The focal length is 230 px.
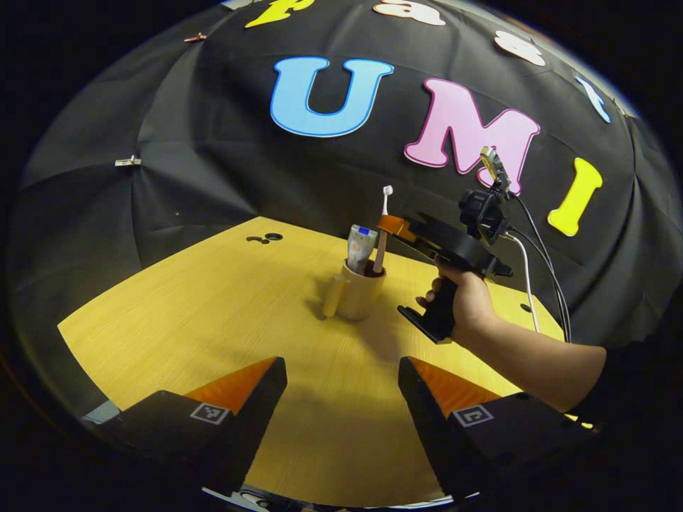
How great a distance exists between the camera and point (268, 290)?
1.355ft

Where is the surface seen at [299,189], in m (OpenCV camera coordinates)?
(-0.126, -0.229, 0.654)

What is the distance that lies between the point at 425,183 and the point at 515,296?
0.525 metres

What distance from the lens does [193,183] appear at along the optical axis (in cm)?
60.6

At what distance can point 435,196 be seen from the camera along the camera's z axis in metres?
0.558

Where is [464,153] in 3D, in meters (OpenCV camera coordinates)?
(0.312, -0.298, 0.466)

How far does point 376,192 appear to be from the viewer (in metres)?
0.600

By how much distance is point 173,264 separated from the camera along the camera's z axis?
402 millimetres

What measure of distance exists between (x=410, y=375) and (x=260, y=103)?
76.2cm

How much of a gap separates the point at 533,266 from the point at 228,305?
35.07 inches

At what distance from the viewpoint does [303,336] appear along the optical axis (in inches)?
12.86

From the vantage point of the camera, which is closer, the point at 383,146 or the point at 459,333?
the point at 459,333

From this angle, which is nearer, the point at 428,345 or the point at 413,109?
the point at 428,345

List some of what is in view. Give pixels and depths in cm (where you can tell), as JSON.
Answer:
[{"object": "cup", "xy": [358, 294], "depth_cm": 36.9}, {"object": "desk", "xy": [189, 313], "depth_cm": 30.0}, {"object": "toothbrush", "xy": [380, 255]}]

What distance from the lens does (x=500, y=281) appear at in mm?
648

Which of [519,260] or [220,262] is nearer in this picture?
[220,262]

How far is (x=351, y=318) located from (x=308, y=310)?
0.077m

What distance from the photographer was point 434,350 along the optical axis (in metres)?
0.342
